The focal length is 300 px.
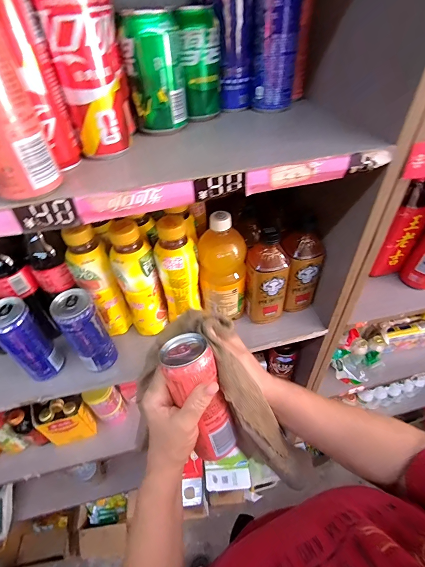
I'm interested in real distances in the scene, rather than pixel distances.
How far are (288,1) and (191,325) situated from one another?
39.4 centimetres

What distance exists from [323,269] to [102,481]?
917 millimetres

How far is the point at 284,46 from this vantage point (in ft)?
1.24

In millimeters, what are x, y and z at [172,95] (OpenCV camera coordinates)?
(-48, -221, 350)

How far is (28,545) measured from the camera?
1087 mm

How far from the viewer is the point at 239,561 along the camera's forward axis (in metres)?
0.29

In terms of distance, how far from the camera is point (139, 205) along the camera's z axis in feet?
0.96

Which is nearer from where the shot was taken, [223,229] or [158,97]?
[158,97]

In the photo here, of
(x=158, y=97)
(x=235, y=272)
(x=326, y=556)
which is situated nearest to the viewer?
(x=326, y=556)

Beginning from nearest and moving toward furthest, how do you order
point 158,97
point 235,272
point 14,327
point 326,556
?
point 326,556
point 158,97
point 14,327
point 235,272

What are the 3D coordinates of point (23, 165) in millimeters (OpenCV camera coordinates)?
(-155, -96, 244)

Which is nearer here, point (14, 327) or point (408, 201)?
point (14, 327)

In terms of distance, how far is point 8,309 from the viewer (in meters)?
0.41

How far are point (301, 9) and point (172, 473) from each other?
0.56 metres

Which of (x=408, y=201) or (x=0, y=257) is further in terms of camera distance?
(x=408, y=201)

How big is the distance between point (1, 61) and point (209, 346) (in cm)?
29.3

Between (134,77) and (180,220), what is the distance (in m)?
0.17

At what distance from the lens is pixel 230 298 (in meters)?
0.50

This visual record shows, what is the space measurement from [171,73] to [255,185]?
167 millimetres

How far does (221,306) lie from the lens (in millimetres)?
512

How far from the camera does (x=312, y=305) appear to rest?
0.57 m

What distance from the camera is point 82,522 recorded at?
103.4 cm

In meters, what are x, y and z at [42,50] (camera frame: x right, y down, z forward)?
(-0.147, -0.201, 0.258)
